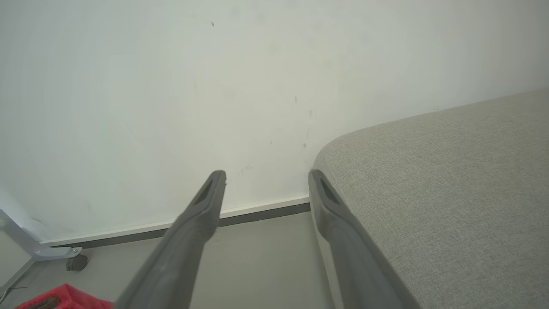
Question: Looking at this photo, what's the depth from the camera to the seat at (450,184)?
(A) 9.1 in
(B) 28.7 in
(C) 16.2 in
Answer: A

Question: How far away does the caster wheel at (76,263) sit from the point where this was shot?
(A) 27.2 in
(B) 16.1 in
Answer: A

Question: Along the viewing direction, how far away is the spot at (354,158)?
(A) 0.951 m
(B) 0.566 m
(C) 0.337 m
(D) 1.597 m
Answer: C

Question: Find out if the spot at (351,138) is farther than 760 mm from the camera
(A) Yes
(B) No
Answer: B

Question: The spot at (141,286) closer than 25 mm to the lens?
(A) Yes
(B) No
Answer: B

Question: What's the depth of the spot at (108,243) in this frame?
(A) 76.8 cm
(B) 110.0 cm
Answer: A

